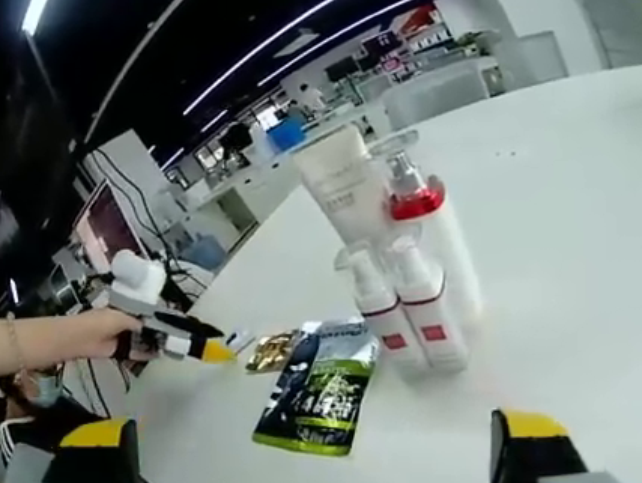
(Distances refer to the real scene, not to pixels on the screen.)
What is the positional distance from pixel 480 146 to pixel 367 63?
4.585 meters

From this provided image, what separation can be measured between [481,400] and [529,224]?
8.54 inches

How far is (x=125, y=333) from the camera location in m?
0.334

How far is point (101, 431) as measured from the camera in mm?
72

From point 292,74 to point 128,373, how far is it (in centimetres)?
555.6

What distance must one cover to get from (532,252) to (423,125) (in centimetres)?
81.4

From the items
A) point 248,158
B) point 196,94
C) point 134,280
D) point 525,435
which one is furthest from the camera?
point 196,94

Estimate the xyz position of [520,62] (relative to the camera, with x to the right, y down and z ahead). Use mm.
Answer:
(1118, -1051, 1312)

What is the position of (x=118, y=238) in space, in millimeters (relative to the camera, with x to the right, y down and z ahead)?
(-491, -21, 657)

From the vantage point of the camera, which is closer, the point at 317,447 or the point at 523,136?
the point at 317,447

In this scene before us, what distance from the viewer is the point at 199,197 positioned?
3.647 m

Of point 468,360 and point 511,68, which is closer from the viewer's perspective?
point 468,360

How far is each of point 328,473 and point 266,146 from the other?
9.887ft

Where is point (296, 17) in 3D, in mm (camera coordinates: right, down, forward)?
(-321, -3329, 3798)

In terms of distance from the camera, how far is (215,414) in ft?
1.043

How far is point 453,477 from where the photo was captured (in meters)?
0.143

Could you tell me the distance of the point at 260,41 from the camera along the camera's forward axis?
404.5cm

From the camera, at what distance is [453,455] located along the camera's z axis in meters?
0.157

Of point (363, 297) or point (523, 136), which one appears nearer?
point (363, 297)

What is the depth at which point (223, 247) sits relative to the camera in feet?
12.245

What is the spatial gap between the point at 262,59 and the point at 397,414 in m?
5.681

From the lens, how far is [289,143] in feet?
9.524

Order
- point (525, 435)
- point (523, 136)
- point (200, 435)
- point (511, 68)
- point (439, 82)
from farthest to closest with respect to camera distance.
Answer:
point (511, 68) > point (439, 82) > point (523, 136) > point (200, 435) > point (525, 435)
